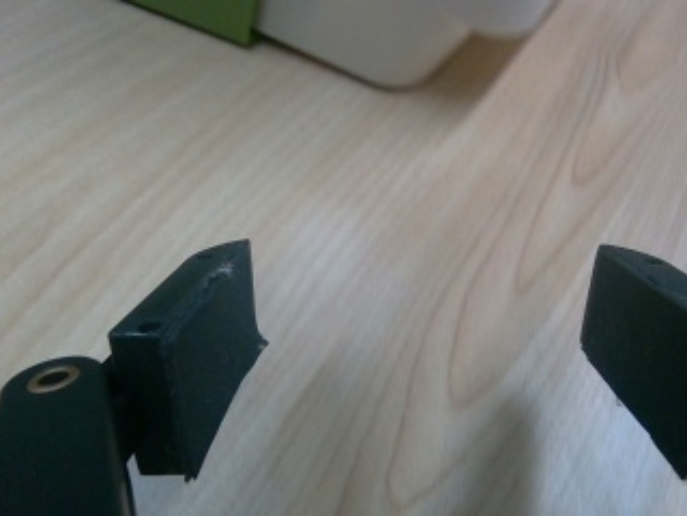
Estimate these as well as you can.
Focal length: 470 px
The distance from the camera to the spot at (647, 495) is 102 mm.
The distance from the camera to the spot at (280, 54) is 201 mm.
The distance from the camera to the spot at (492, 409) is 116 mm.
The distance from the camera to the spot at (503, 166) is 161 mm.
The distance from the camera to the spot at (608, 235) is 143 mm.
